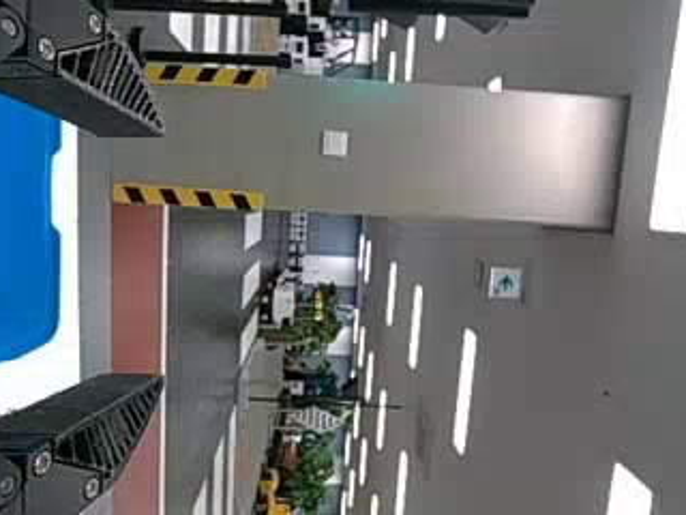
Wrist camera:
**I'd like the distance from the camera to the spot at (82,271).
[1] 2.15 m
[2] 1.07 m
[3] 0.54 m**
[1] 2.15 m

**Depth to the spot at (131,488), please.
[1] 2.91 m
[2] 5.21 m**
[1] 2.91 m

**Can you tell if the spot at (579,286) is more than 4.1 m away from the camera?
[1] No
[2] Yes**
[1] No

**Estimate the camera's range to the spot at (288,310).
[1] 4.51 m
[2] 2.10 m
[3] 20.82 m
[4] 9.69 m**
[4] 9.69 m

